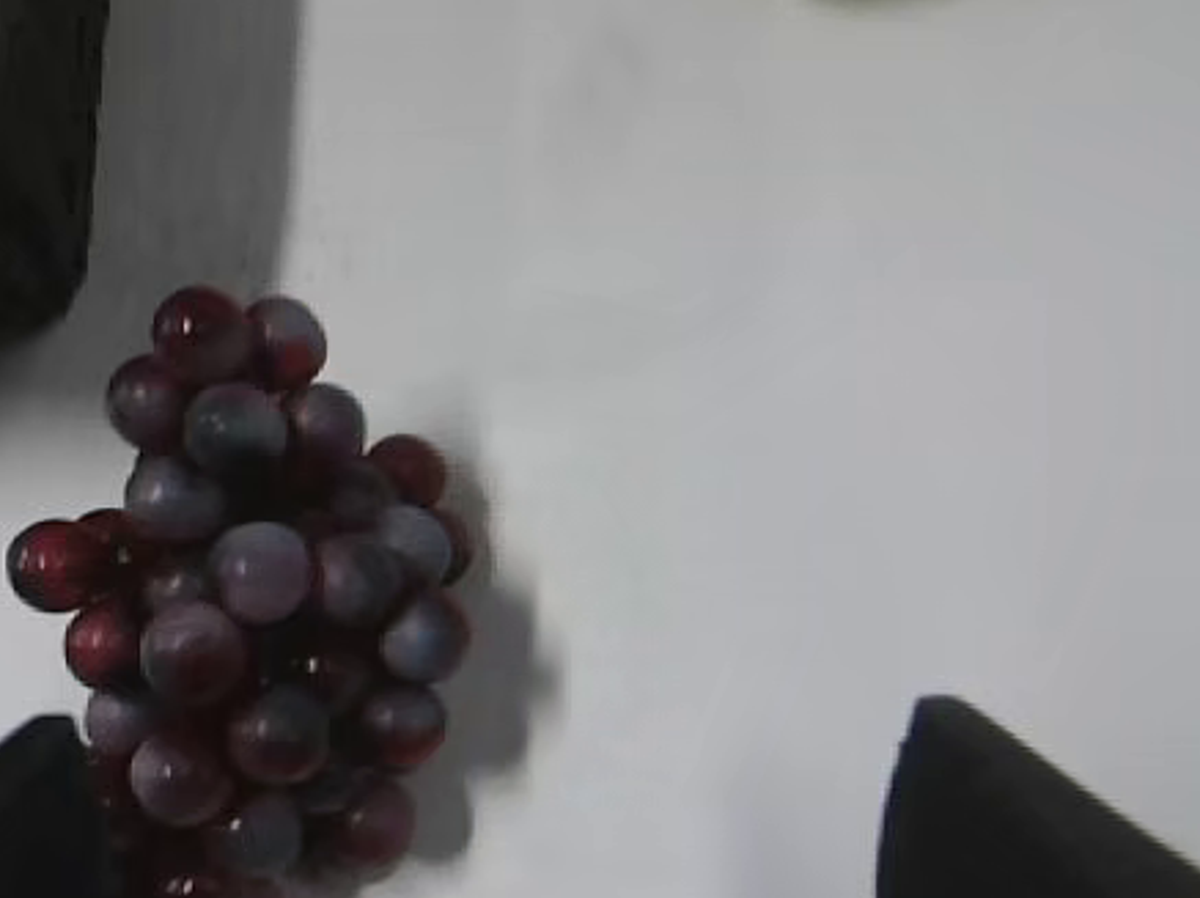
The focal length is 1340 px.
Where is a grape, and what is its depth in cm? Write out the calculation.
Location: (259, 558)
Edges: (259, 523), (259, 622)
Size in the image = 622 - 523 = 99 px
Actual size ~ 1.8 cm
Distance from the camera = focal length * actual size / size in the image = 1340 * 1.8 / 99 = 24.4 cm
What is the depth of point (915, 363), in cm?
28.7
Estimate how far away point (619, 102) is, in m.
0.314
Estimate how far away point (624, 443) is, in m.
0.300
